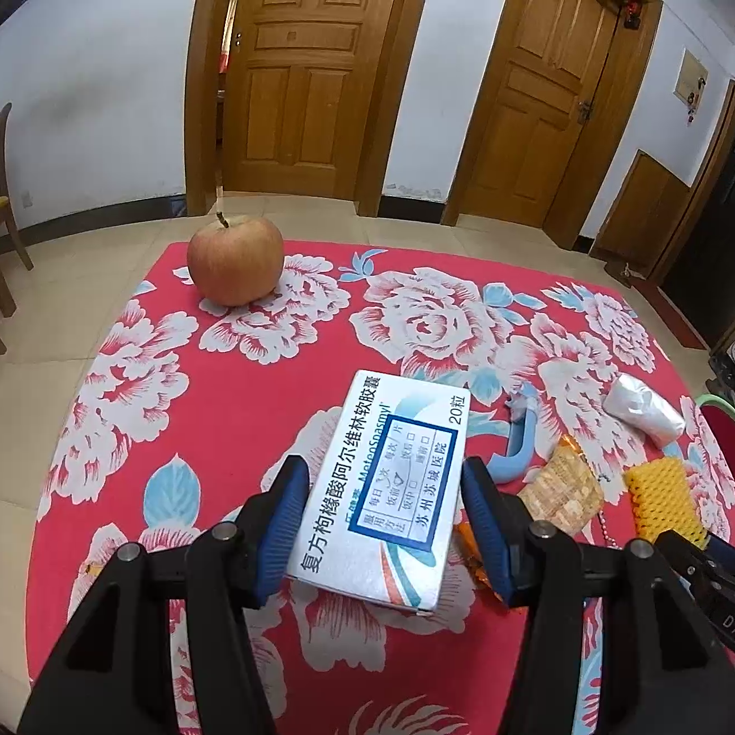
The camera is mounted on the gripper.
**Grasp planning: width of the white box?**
around 47mm

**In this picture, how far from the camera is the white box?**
around 100mm

